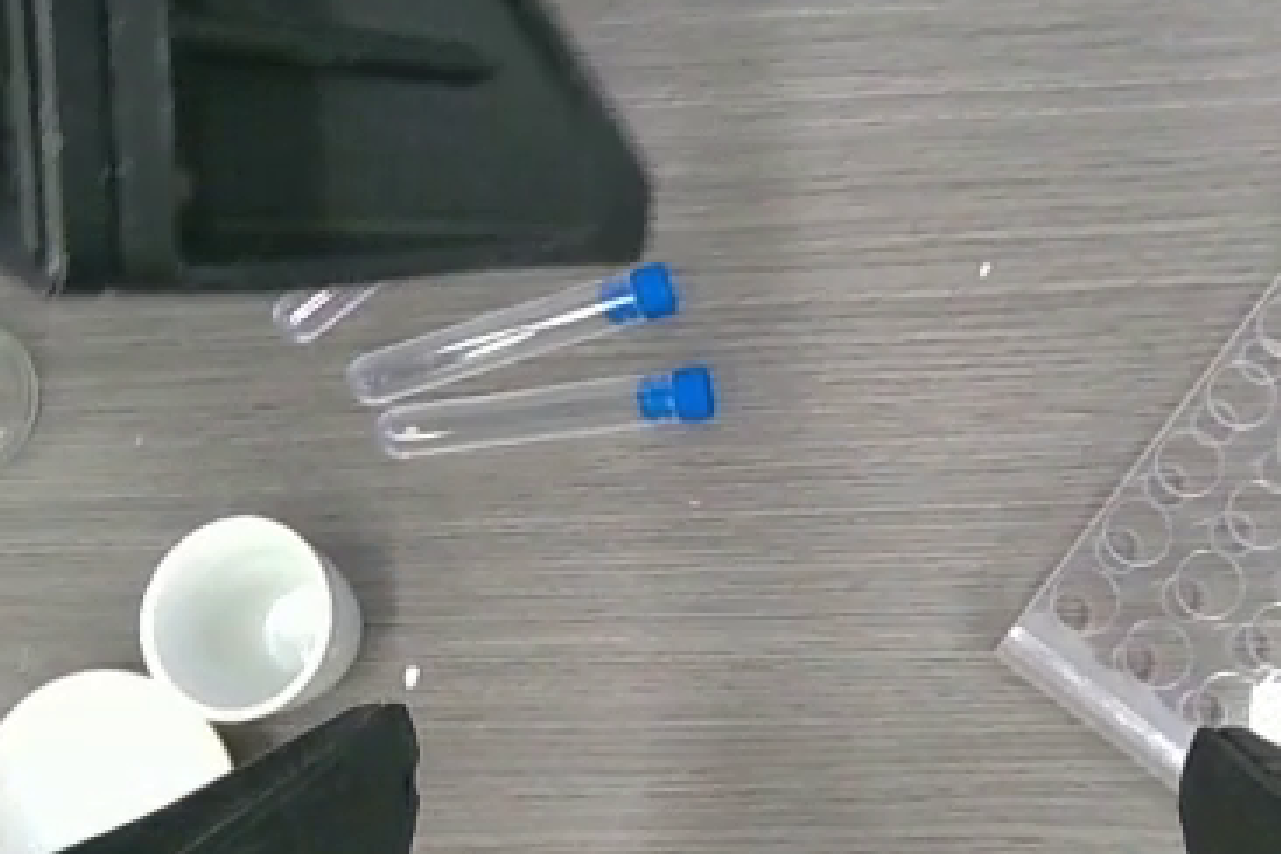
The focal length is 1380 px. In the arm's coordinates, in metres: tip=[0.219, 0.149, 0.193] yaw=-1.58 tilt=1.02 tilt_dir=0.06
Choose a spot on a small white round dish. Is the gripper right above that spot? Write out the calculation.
Small white round dish: at (99, 747)
Going straight down, the gripper lands at: (888, 778)
Gap right in the image ≈ -0.186 m
Gap up in the image ≈ 0.006 m
Image right, in the arm's axes = (cos(yaw), sin(yaw)) = (cos(-1.58), sin(-1.58)) = (-0.009, -1.000)
Image up, in the arm's axes = (-sin(yaw), cos(yaw)) = (1.000, -0.009)
Move = gap right × image right + gap up × image up = -0.186 × (-0.009, -1.000) + 0.006 × (1.000, -0.009) = (0.008, 0.186) m
Target = tip + move = (0.219, 0.149) + (0.008, 0.186) = (0.227, 0.335) m
Distance to move = √(0.008² + 0.186²) = 0.186 m
Lined up (within 0.02 m)? 0.186 ≥ 0.02, so no
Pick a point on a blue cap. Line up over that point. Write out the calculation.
Blue cap: at (677, 397)
Going straight down, the gripper lands at: (888, 778)
Gap right in the image ≈ -0.050 m
Gap up in the image ≈ 0.090 m
Image right, in the arm's axes = (cos(yaw), sin(yaw)) = (cos(-1.58), sin(-1.58)) = (-0.009, -1.000)
Image up, in the arm's axes = (-sin(yaw), cos(yaw)) = (1.000, -0.009)
Move = gap right × image right + gap up × image up = -0.050 × (-0.009, -1.000) + 0.090 × (1.000, -0.009) = (0.090, 0.049) m
Target = tip + move = (0.219, 0.149) + (0.090, 0.049) = (0.309, 0.198) m
Distance to move = √(0.090² + 0.049²) = 0.102 m
Lined up before moving (within 0.02 m)? 0.102 ≥ 0.02, so no
